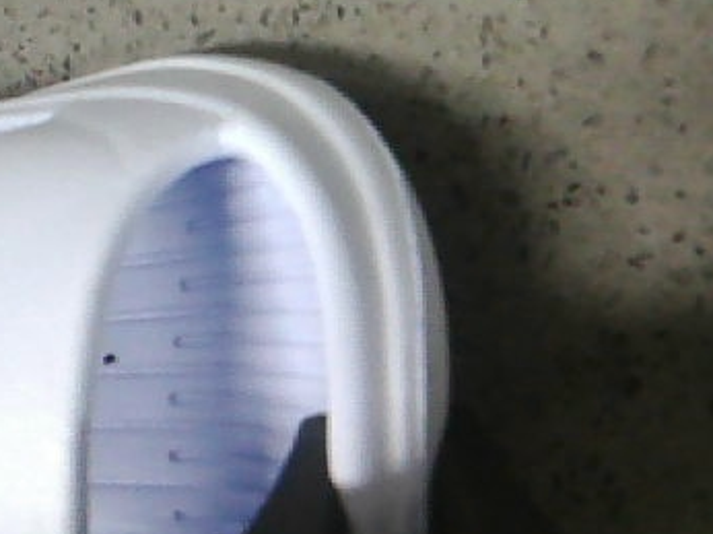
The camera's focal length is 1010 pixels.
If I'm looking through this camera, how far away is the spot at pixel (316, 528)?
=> about 8.8 centimeters
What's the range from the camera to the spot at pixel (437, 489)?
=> about 9.5 centimeters
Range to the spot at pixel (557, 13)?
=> about 13.0 centimeters
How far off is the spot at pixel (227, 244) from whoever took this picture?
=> about 14.6 centimeters
